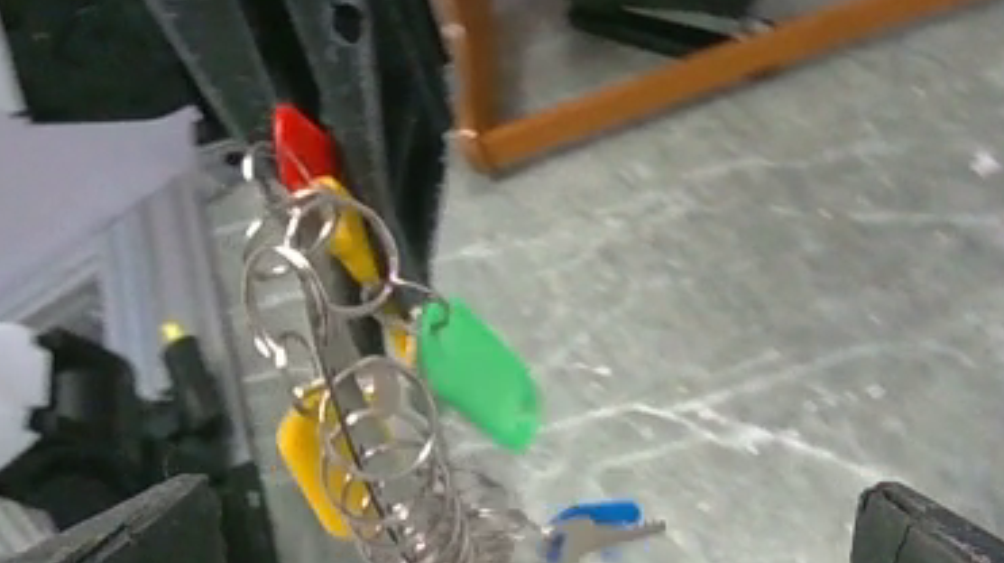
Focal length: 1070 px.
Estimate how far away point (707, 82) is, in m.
0.62
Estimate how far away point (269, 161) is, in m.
0.26
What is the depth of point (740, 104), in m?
0.62
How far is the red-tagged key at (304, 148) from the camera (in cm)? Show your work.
Physical size ≈ 1.9 cm
Endpoints: (298, 111), (310, 186)
Size in pixels = sqrt((310 - 298)^2 + (186 - 111)^2) = 76 px
Depth = focal length * physical size / size in pixels = 1070 * 1.9 / 76 = 26.8 cm
